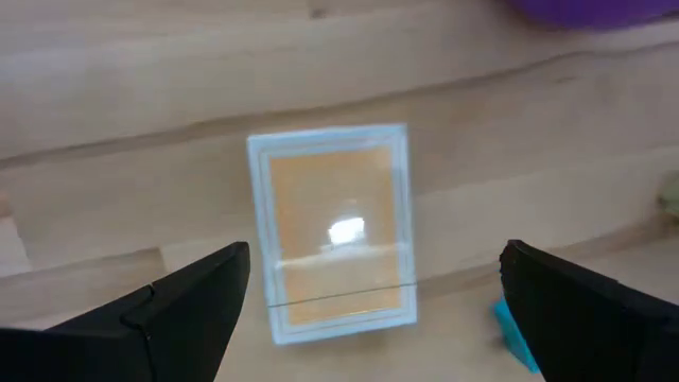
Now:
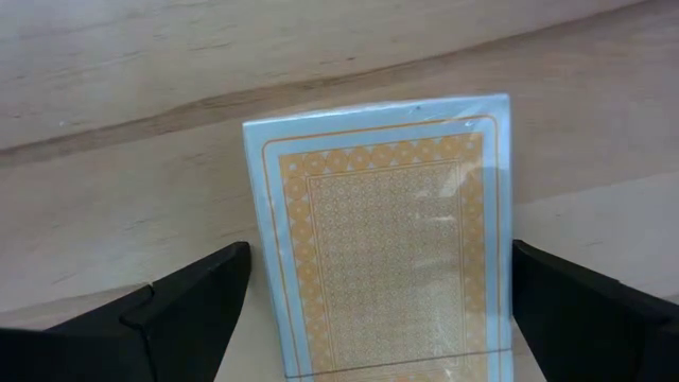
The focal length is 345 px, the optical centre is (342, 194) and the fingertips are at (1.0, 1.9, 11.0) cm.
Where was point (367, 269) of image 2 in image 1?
[325, 231]
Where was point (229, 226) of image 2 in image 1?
[233, 203]
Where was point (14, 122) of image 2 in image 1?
[75, 130]
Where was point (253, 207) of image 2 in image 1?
[251, 192]
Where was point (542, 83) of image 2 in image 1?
[430, 120]
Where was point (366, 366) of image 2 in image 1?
[322, 297]
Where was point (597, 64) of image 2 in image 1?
[462, 110]
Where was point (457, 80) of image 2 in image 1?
[378, 114]
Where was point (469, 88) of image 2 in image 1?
[384, 120]
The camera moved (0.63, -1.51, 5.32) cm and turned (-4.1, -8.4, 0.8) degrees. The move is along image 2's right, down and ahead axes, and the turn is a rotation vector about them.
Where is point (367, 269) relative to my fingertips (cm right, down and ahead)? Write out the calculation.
In image 1: (325, 231)
Lens distortion: small
Without the rotation = (325, 231) rotated by (4.1, 8.4, -0.8) degrees = (376, 206)
Shift in y = 206 − 269 = -63 px
Pixels from centre = 206 − 194 = 12 px
Depth = (focal length × move down − pixels from centre × move ahead) / shift = (345 × (-1.51) − 12 × 5.32) / (-63) = (-520.95 − 63.84) / (-63) = -584.79 / (-63) = 9.3 cm
Right of the camera = (x − centre x) × depth / focal length = (367 − 342) × 9.3 / 345 = 0.7 cm
Down from the camera = (y − centre y) × depth / focal length = (269 − 194) × 9.3 / 345 = 2.0 cm
From the fingertips = (right, down, depth) − fingertips = (0.7, 2.0, 9.3) − (1.0, 1.9, 11.0) = (-0.3, 0.1, -1.7) cm
If I closed now, would that point be between the fingertips? yes
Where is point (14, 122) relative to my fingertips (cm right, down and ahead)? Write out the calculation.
In image 1: (75, 130)
Lens distortion: small
Without the rotation = (75, 130) rotated by (4.1, 8.4, -0.8) degrees = (144, 114)
Shift in x = 144 − 14 = 130 px
Pixels from centre = 144 − 342 = -198 px
Depth = (focal length × move right − pixels from centre × move ahead) / shift = (345 × 0.63 − (-198) × 5.32) / 130 = (217.35 − (-1053.36)) / 130 = 1270.71 / 130 = 9.8 cm
Right of the camera = (x − centre x) × depth / focal length = (14 − 342) × 9.8 / 345 = -9.3 cm
Down from the camera = (y − centre y) × depth / focal length = (122 − 194) × 9.8 / 345 = -2.0 cm
From the fingertips = (right, down, depth) − fingertips = (-9.3, -2.0, 9.8) − (1.0, 1.9, 11.0) = (-10.3, -3.9, -1.2) cm
If I closed now, would that point be between the fingertips? no
